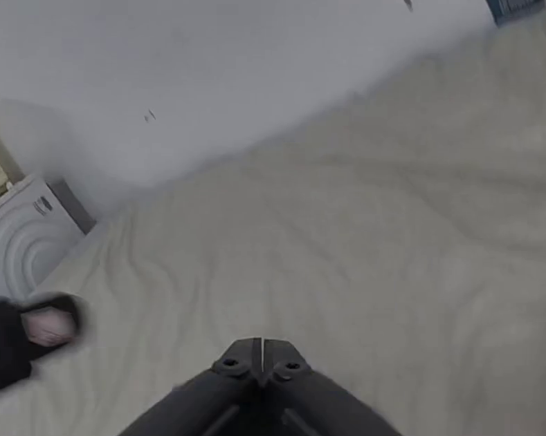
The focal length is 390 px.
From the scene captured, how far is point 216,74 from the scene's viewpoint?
1232mm

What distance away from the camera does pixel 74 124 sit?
1483 mm

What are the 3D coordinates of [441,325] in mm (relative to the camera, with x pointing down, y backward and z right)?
(106, -348, 159)

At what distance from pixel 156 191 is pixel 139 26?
600 mm

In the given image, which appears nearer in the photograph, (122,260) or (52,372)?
(52,372)

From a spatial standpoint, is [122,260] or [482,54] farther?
[122,260]

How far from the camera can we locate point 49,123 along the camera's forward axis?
4.968 feet

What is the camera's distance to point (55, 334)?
0.19 m

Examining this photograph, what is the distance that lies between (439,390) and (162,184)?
136.6cm

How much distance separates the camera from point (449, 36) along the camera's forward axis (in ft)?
3.27

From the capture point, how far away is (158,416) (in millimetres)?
75

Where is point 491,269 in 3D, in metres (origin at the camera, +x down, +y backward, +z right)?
(0.056, -0.354, 0.217)

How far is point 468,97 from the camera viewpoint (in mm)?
649

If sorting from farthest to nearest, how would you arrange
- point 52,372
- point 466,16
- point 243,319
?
point 466,16
point 52,372
point 243,319

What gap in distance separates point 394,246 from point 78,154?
1.51m

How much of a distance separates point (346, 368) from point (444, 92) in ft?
2.03

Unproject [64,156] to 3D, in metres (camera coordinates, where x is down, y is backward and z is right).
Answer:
(-0.260, -1.596, -0.944)

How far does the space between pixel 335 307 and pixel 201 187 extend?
2.495 feet

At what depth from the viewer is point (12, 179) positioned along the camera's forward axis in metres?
1.78

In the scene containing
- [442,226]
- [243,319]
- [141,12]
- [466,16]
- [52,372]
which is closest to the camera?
[442,226]

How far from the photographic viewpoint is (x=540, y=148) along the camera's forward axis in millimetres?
423

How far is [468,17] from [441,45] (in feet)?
0.40

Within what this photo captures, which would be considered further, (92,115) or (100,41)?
(92,115)
